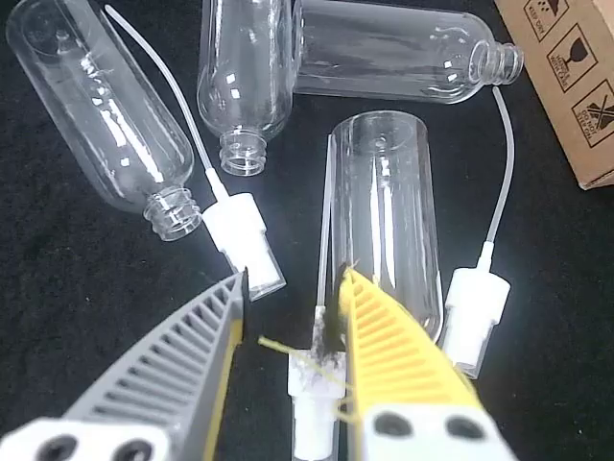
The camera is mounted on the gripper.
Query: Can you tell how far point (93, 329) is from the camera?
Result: 21.0 cm.
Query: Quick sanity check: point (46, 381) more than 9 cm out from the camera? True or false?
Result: True.
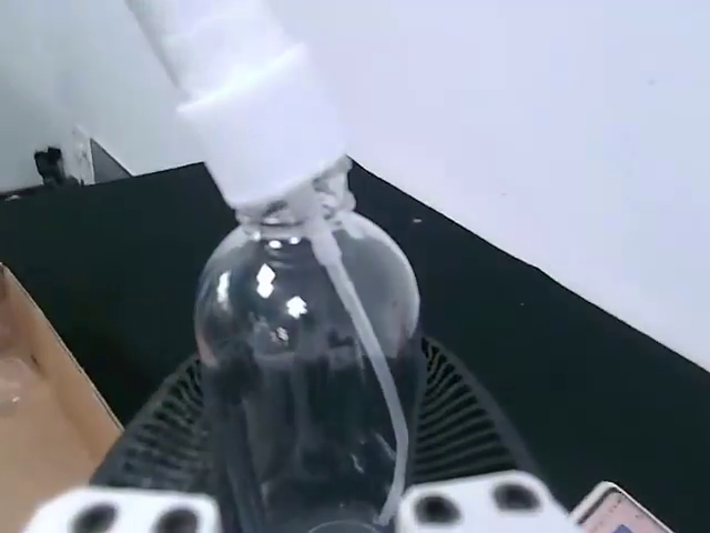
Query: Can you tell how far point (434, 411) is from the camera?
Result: 10.0 cm.
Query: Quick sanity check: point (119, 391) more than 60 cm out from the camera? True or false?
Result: False.
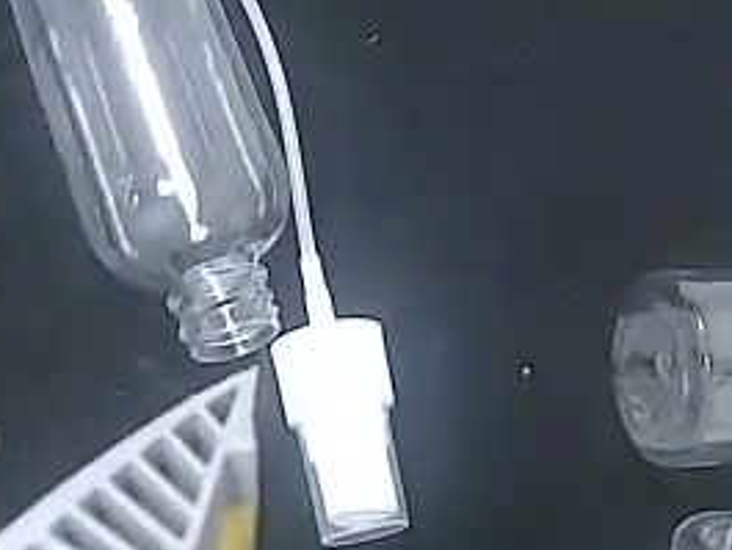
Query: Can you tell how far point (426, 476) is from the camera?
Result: 28.6 cm.
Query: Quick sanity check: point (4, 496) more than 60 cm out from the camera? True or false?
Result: False.
